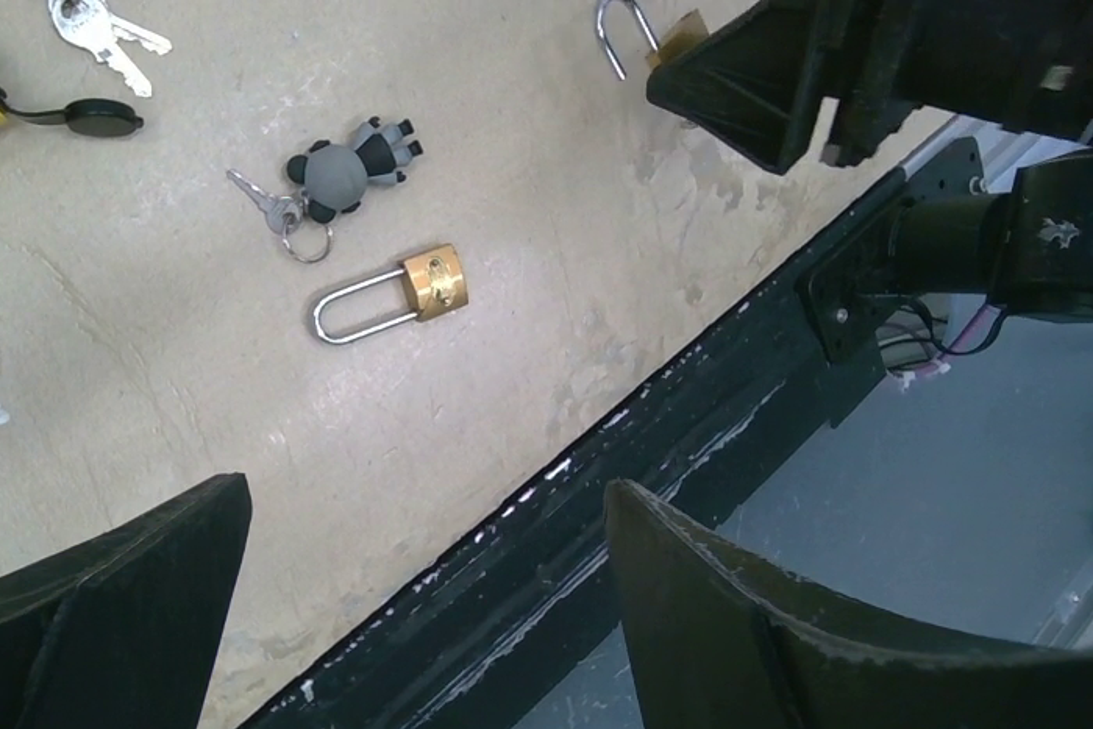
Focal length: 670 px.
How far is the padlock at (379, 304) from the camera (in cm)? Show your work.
Physical size ≈ 7.2 cm
Endpoints: (316, 330), (463, 272)
Apparent size = sqrt((463 - 316)^2 + (330 - 272)^2) = 158 px
Distance = focal length * physical size / apparent size = 670 * 7.2 / 158 = 30.5 cm
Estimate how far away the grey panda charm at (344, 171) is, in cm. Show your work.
Physical size ≈ 5.1 cm
Endpoints: (304, 193), (405, 140)
Apparent size = sqrt((405 - 304)^2 + (193 - 140)^2) = 114 px
Distance = focal length * physical size / apparent size = 670 * 5.1 / 114 = 30.0 cm
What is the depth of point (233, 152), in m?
0.27
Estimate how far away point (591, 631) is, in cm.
38.7
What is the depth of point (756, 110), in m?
0.27
